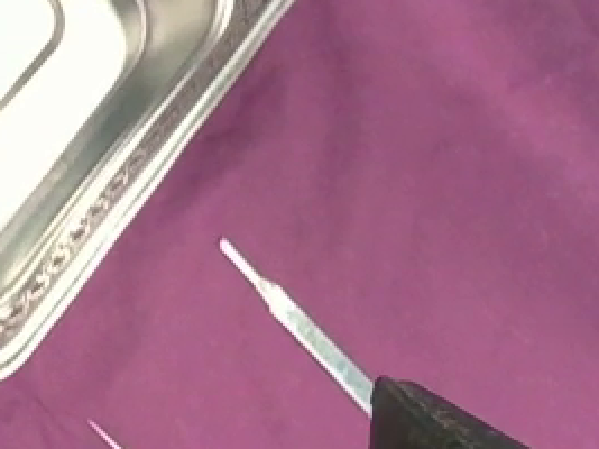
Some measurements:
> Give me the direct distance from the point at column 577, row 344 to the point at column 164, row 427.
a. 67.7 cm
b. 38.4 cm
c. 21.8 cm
c.
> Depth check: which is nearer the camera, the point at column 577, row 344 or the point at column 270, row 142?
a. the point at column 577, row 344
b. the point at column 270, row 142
b.
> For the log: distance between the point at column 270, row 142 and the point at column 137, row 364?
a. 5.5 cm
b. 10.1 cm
b.
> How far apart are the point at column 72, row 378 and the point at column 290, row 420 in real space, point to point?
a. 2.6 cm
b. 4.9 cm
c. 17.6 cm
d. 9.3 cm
d.
